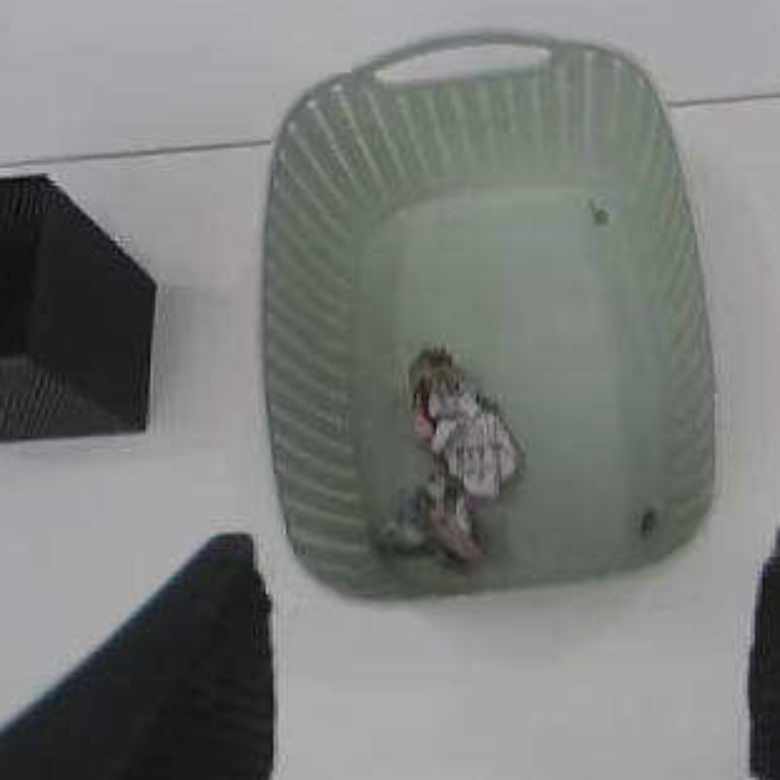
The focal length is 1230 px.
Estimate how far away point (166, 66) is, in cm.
58.4
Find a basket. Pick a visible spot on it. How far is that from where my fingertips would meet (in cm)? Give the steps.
Where the fingertips would meet: pixel (504, 565), depth: about 12.1 cm
Basket: pixel (324, 254), depth: about 49.9 cm
Ahead = object depth - fingertip depth = 49.9 - 12.1 = 37.8 cm
Right of the fingertips: about -7.7 cm
Down from the fingertips: about -4.7 cm
Distance = sqrt(ahead^2 + right^2 + down^2) = sqrt(37.8^2 + (-7.7)^2 + (-4.7)^2) = 38.9 cm
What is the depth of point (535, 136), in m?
0.51
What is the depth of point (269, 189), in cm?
45.6
